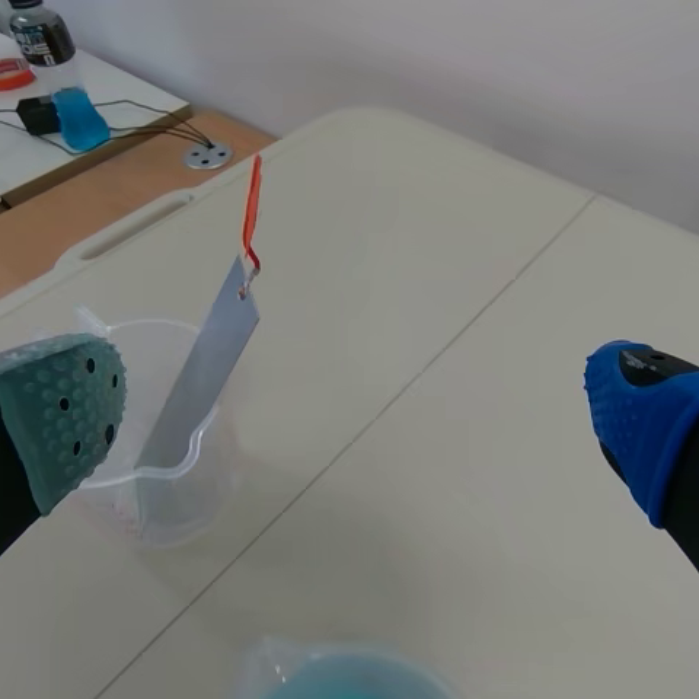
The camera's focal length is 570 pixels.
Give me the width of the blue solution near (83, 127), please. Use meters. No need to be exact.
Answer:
Best guess: 0.06 m.
